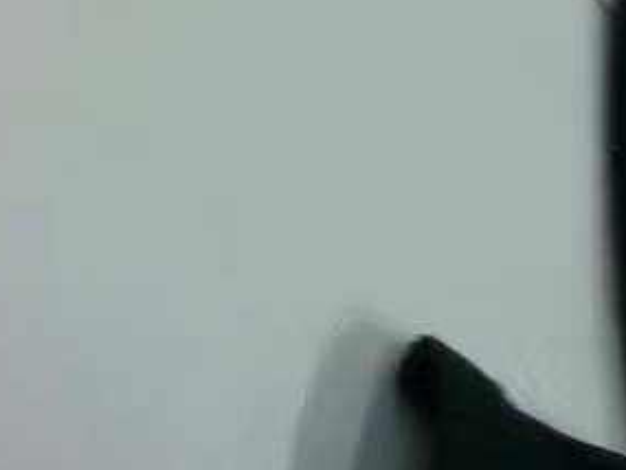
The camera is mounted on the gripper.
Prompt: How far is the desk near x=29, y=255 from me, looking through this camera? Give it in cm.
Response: 21.9 cm

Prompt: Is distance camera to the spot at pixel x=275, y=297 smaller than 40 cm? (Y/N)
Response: Y

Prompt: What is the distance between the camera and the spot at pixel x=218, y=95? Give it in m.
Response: 0.266 m

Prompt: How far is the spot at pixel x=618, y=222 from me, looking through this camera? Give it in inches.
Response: 13.5 in

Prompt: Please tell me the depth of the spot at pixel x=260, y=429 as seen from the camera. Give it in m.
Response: 0.236 m

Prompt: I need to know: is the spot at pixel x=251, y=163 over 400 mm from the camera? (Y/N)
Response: N

